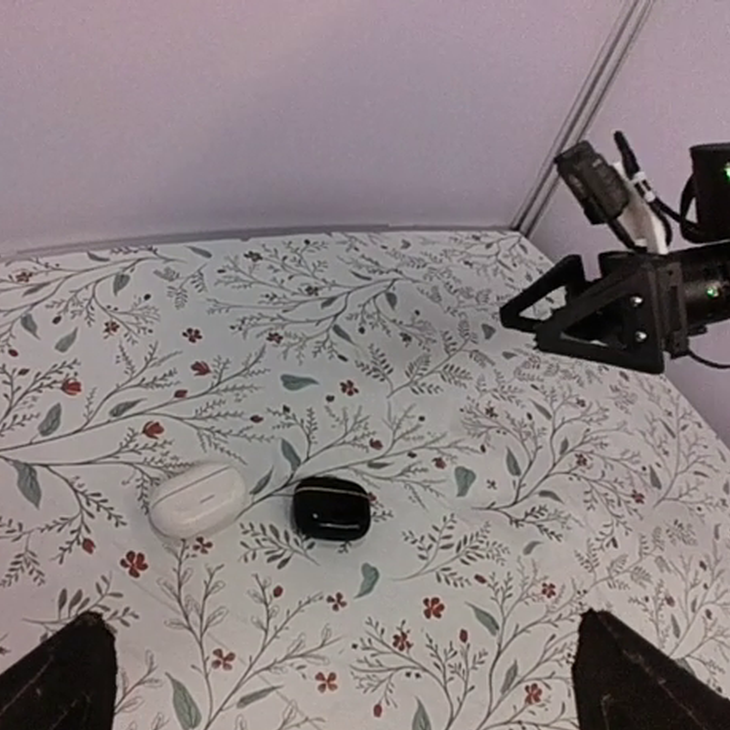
Measured at the fingertips, my distance to the charging case near 198,501 is 25 cm.
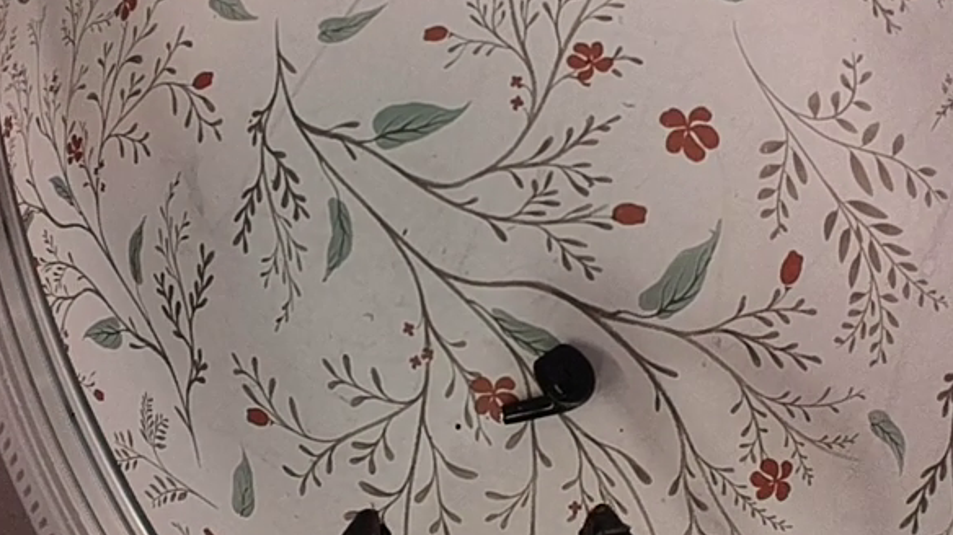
Measured at the fingertips, my distance to the small dark earbud near 565,375 is 6 cm.
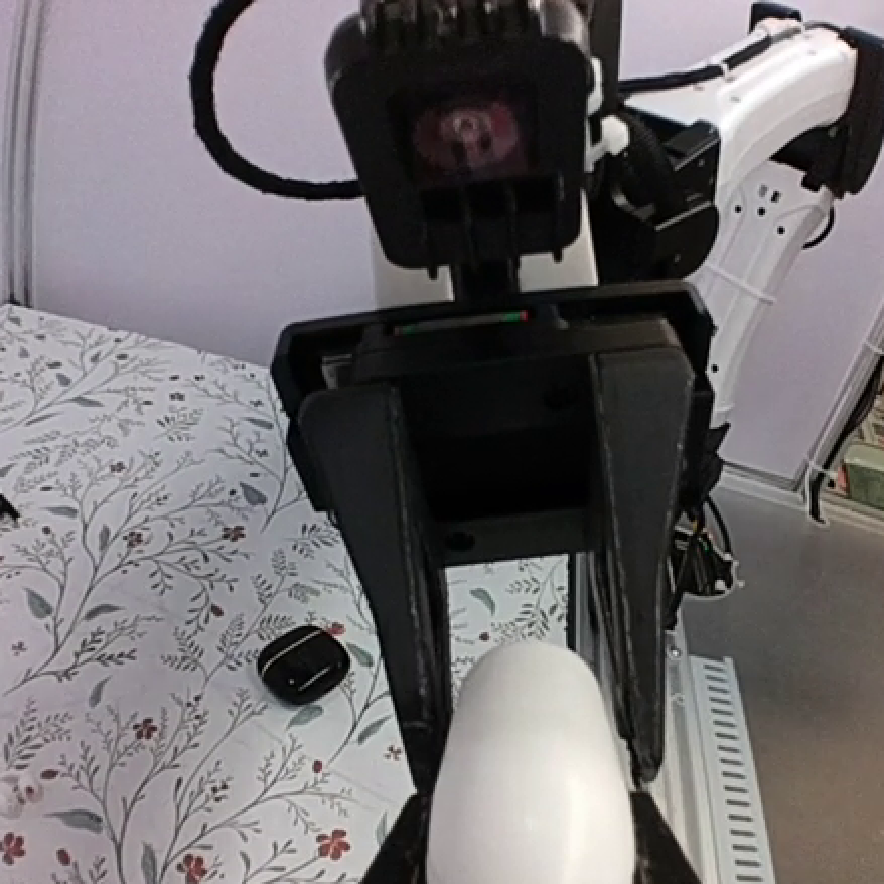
Measured at the fingertips, my distance to the floral cloth near 202,824 is 28 cm.
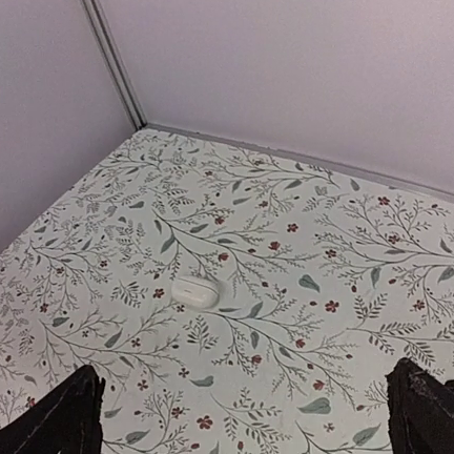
Measured at the fingertips, my distance to the small white pebble-shaped case near 194,292 is 36 cm.
